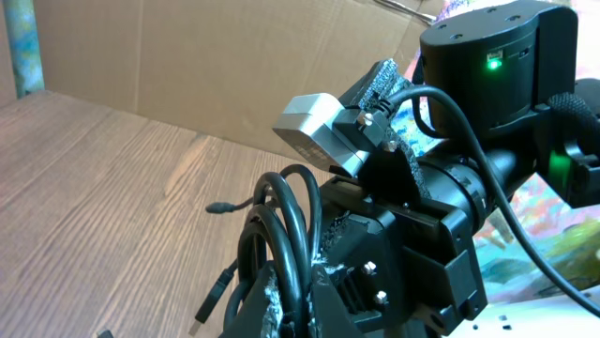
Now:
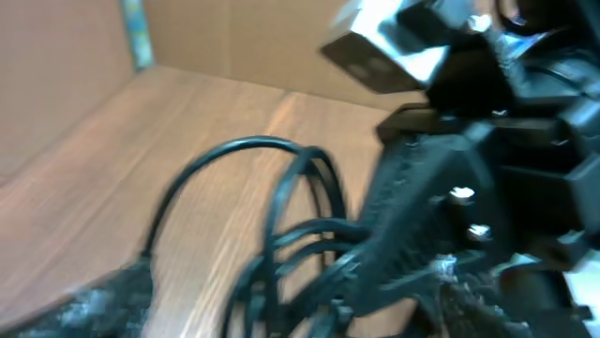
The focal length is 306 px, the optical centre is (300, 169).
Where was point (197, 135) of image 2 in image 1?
[91, 174]
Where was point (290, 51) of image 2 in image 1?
[205, 95]
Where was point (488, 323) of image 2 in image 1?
on the gripper
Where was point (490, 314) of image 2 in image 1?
on the gripper
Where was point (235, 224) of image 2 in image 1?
[128, 278]
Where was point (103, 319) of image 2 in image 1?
on the gripper
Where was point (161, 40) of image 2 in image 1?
[58, 65]
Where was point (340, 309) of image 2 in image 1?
moved
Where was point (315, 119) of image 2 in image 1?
[227, 164]
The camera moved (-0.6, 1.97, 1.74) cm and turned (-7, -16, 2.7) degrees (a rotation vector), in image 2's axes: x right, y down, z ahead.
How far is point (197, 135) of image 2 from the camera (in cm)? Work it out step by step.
In image 1: (91, 174)
Lens distortion: small
With the camera's turn undone = (91, 174) rotated by (7, 16, -2.7) degrees = (198, 145)
Disparity in y = 145 - 135 = 10 px
Pixels from centre = 145 - 169 = -24 px
Depth = (focal length * move down - pixels from centre * move ahead) / disparity = (306 * 1.97 - (-24) * 1.74) / 10 = (602.82 - (-41.76)) / 10 = 644.58 / 10 = 64.5 cm
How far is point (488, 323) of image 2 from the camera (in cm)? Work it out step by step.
In image 1: it moves with the camera, so can't triangulate
Depth by eye ~ 7.0 cm
